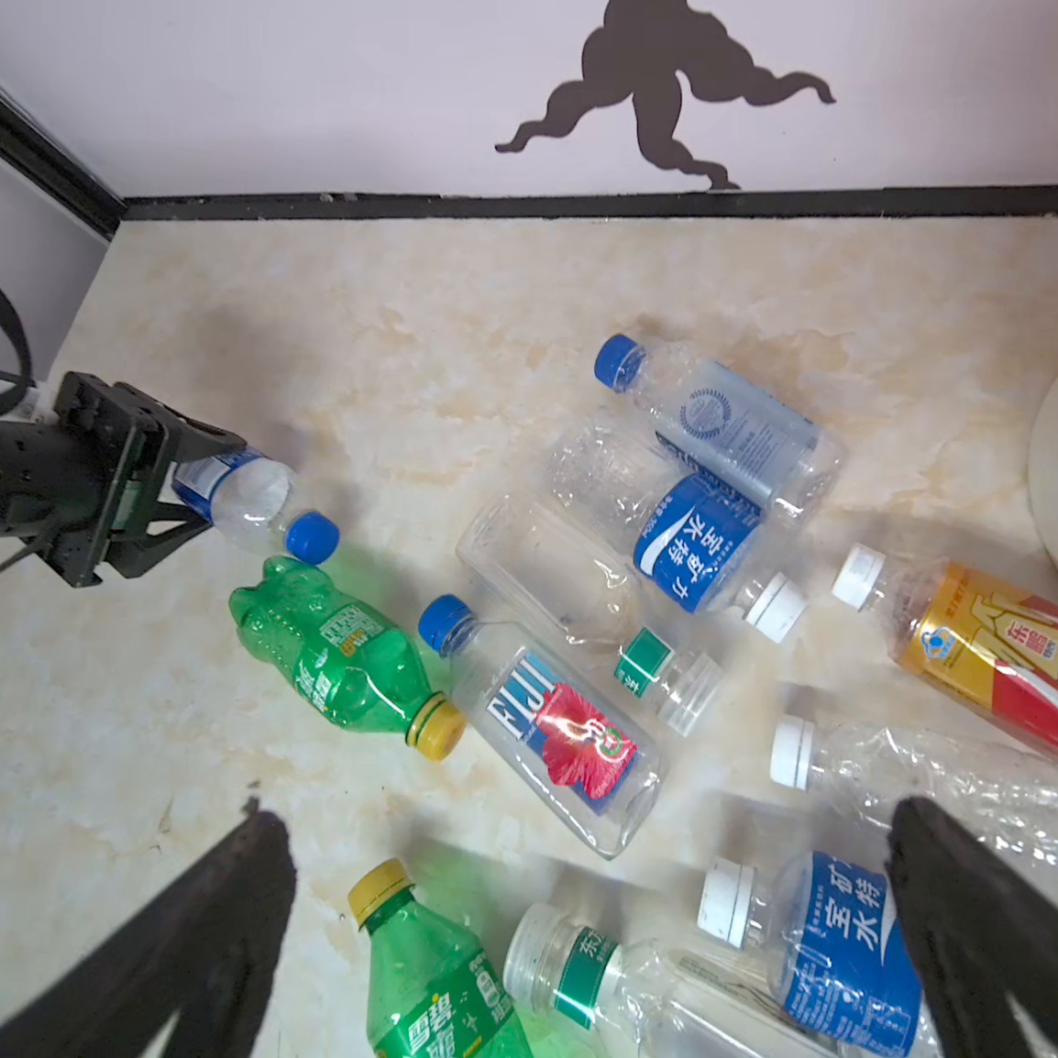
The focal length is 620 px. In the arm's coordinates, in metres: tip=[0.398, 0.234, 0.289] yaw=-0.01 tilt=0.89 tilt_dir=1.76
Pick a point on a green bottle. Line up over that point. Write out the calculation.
Green bottle: pixel (342, 655)
Where the gripper would land: (702, 781)
Error right in the image ≈ -0.184 m
Error up in the image ≈ 0.061 m
Image right, in the arm's axes = (cos(yaw), sin(yaw)) = (cos(-0.01), sin(-0.01)) = (1.000, -0.010)
Image up, in the arm's axes = (-sin(yaw), cos(yaw)) = (0.010, 1.000)
Move = error right × image right + error up × image up = -0.184 × (1.000, -0.010) + 0.061 × (0.010, 1.000) = (-0.183, 0.063) m
Goal = tip + move = (0.398, 0.234) + (-0.183, 0.063) = (0.215, 0.297) m
Length of the move = √((-0.183)² + 0.063²) = 0.194 m
Lined up already (within 0.02 m)? 0.194 ≥ 0.02, so no
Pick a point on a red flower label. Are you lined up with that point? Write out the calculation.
Red flower label: pixel (587, 754)
Where the gripper would land: (702, 781)
Error right in the image ≈ -0.054 m
Error up in the image ≈ 0.013 m
Image right, in the arm's axes = (cos(yaw), sin(yaw)) = (cos(-0.01), sin(-0.01)) = (1.000, -0.010)
Image up, in the arm's axes = (-sin(yaw), cos(yaw)) = (0.010, 1.000)
Move = error right × image right + error up × image up = -0.054 × (1.000, -0.010) + 0.013 × (0.010, 1.000) = (-0.054, 0.014) m
Goal = tip + move = (0.398, 0.234) + (-0.054, 0.014) = (0.344, 0.248) m
Length of the move = √((-0.054)² + 0.014²) = 0.056 m
Lined up (within 0.02 m)? 0.056 ≥ 0.02, so no
